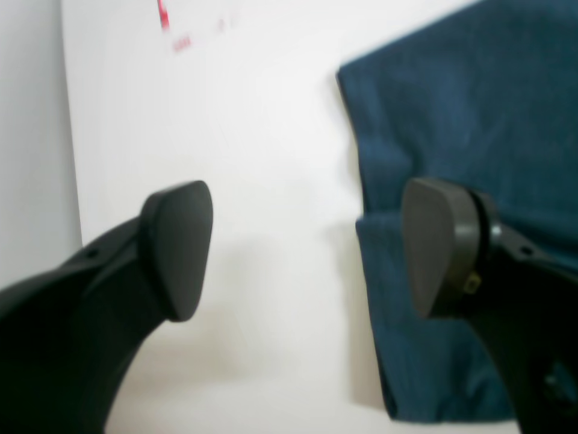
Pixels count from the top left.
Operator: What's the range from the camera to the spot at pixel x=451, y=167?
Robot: roughly 19.9 centimeters
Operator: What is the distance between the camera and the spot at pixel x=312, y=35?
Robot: roughly 25.6 centimeters
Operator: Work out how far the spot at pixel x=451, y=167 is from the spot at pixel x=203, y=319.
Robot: roughly 23.5 centimeters
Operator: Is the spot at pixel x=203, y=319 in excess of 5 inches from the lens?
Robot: yep
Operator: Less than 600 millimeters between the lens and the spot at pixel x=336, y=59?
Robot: yep
